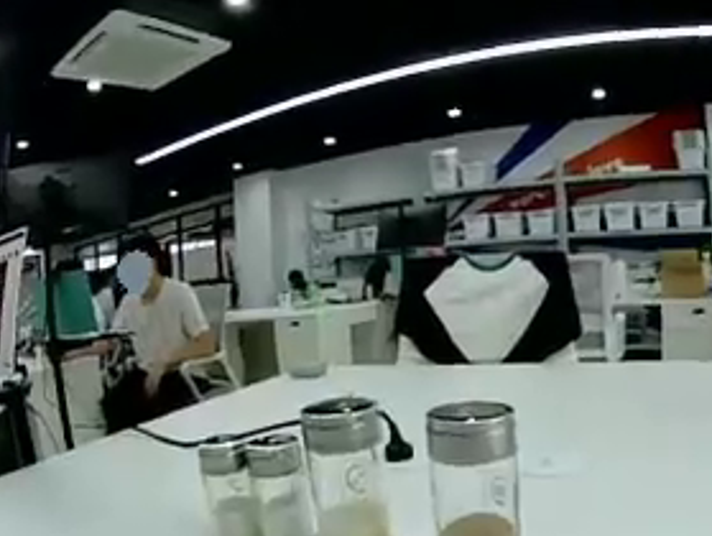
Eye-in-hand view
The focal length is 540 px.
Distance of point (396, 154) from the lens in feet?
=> 18.7
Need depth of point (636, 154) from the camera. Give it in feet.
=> 15.1
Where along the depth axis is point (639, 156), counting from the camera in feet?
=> 15.0
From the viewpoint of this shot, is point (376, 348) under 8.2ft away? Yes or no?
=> no
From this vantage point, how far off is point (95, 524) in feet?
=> 1.5
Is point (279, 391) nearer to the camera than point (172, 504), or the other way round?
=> point (172, 504)
